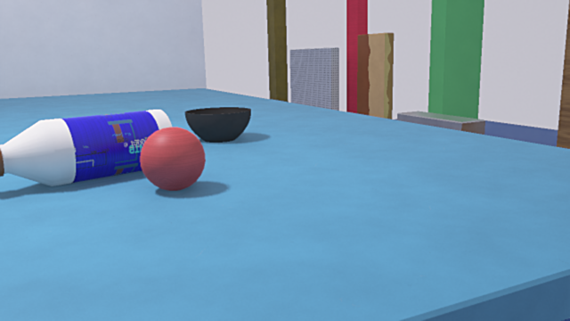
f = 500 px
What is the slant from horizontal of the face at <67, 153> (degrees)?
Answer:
85
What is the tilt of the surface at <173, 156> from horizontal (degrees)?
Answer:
75
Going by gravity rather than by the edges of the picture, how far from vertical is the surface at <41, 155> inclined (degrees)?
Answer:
6
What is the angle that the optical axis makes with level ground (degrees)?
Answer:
12
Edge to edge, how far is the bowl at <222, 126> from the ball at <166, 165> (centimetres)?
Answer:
19.5
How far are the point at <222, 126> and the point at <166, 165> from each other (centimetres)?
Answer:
25.5
